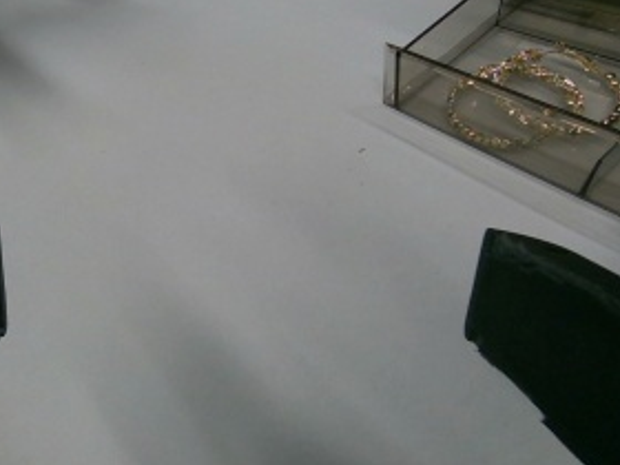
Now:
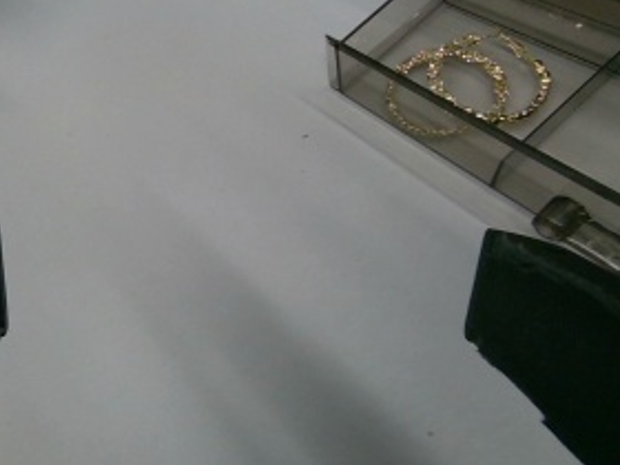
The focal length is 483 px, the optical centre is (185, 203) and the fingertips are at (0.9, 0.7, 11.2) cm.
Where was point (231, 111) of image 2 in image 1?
[279, 128]
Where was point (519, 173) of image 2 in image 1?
[614, 183]
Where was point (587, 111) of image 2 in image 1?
out of view
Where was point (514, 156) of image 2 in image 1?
[604, 164]
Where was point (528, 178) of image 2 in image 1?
out of view
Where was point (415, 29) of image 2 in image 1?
[468, 51]
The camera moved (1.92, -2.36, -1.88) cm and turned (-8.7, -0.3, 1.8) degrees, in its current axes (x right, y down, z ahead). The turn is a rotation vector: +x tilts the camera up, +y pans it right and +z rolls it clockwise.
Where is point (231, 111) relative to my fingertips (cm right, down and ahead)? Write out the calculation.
In image 1: (279, 128)
Lens distortion: small
Corrected for the turn = (279, 128) rotated by (8.7, 0.3, -1.8) degrees = (281, 47)
Disparity in y = 47 − 111 = -64 px
Pixels from centre = 47 − 203 = -156 px
Depth = (focal length × move down − pixels from centre × move ahead) / disparity = (483 × (-2.36) − (-156) × (-1.88)) / (-64) = (-1139.88 − 293.28) / (-64) = -1433.16 / (-64) = 22.4 cm
Right of the camera = (x − centre x) × depth / focal length = (231 − 185) × 22.4 / 483 = 2.1 cm
Down from the camera = (y − centre y) × depth / focal length = (111 − 203) × 22.4 / 483 = -4.3 cm
Offset = (right, down, depth) − fingertips = (2.1, -4.3, 22.4) − (0.9, 0.7, 11.2) = (1.2, -5.0, 11.2) cm
If I closed now, would that point be between the fingertips? no
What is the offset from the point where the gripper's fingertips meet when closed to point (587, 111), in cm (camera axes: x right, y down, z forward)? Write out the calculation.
In image 1: out of view, so can't triangulate
Depth ≈ 17.3 cm
Right of the camera ≈ 14.6 cm
Down from the camera ≈ -3.3 cm
Offset = (right, down, depth) − fingertips = (14.6, -3.3, 17.3) − (0.9, 0.7, 11.2) = (13.7, -4.0, 6.1) cm
If I closed now, would that point be between the fingertips? no
